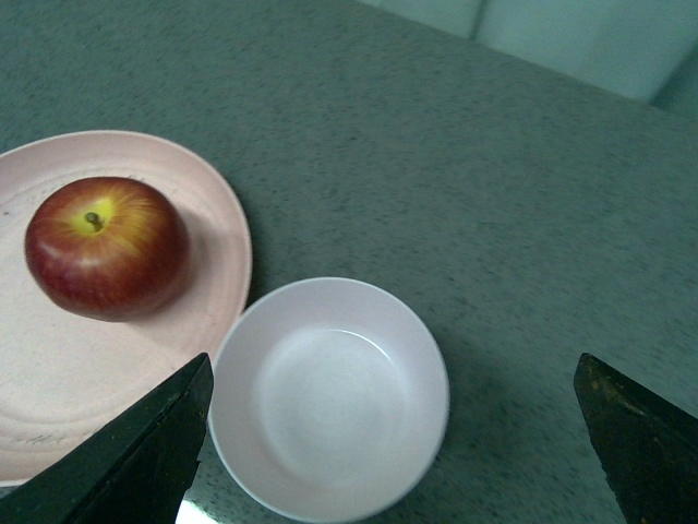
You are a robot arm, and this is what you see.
The lateral shift required before the jaws line up with the plate at (73, 370) is seven inches to the left.
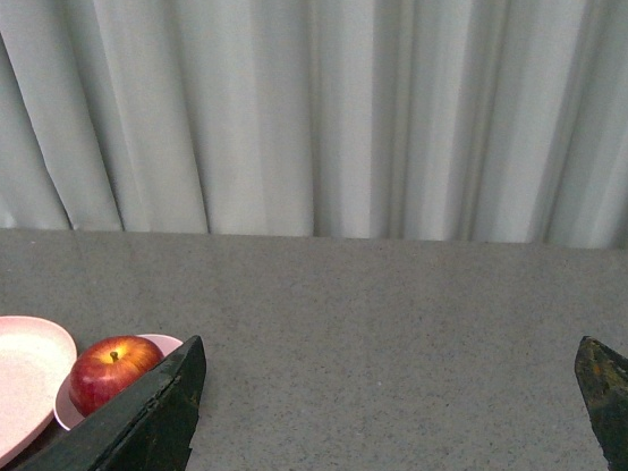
The lateral shift required before the jaws line up with the apple at (116, 360) is eight inches to the left.
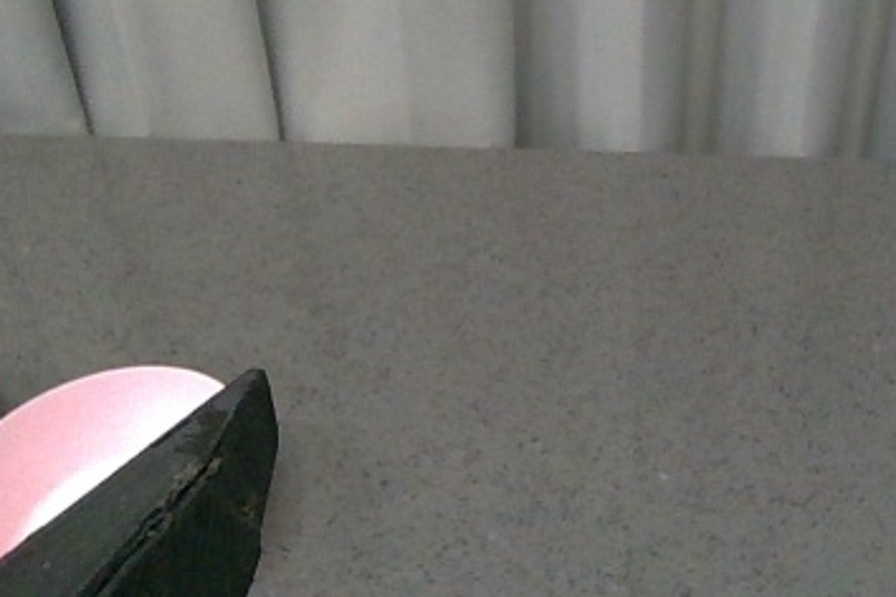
The lateral shift required before the jaws line up with the plate at (59, 446) is ten inches to the left.
